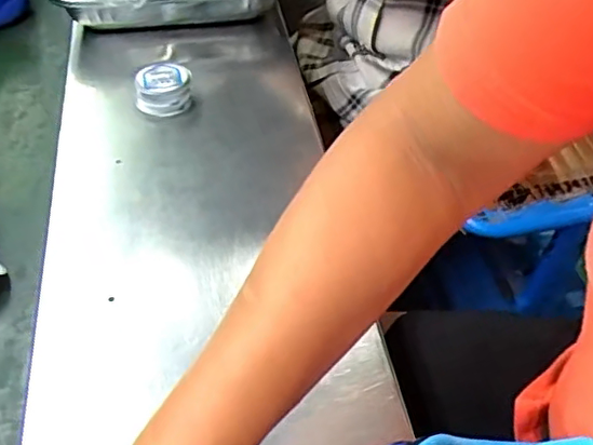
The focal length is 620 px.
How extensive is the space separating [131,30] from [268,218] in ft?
0.973

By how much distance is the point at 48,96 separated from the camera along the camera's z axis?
2.007 feet

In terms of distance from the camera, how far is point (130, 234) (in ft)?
1.657

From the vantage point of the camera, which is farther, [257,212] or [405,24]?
[405,24]

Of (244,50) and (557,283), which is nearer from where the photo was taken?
(244,50)

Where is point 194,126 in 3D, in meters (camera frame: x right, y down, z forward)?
(-0.092, -0.087, 0.560)

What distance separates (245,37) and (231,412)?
0.536 m

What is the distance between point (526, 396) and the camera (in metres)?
0.397

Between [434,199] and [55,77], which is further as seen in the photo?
[55,77]

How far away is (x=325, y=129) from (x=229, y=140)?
0.210 m

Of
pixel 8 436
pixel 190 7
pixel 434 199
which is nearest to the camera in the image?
pixel 434 199

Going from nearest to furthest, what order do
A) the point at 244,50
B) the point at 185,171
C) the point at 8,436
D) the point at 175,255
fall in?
1. the point at 8,436
2. the point at 175,255
3. the point at 185,171
4. the point at 244,50

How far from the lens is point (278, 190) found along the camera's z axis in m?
0.504

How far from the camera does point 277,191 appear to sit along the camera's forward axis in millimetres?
504

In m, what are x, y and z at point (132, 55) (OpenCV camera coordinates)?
(-0.177, -0.180, 0.667)

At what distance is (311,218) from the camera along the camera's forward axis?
27.0 cm

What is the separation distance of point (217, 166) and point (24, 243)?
0.167 m

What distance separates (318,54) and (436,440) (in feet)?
2.032

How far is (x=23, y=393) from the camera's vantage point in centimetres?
41.2

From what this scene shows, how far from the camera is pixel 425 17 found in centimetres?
66.8

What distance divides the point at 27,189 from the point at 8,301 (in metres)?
0.106

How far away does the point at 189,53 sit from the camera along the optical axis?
0.676 m

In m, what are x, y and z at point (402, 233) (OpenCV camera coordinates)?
(0.047, 0.005, 0.276)
